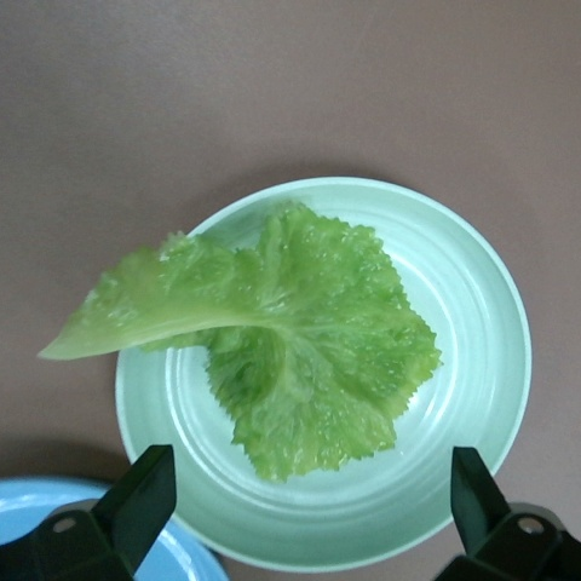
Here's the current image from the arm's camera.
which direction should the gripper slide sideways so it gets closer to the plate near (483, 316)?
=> right
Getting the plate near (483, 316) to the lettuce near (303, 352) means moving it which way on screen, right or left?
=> left
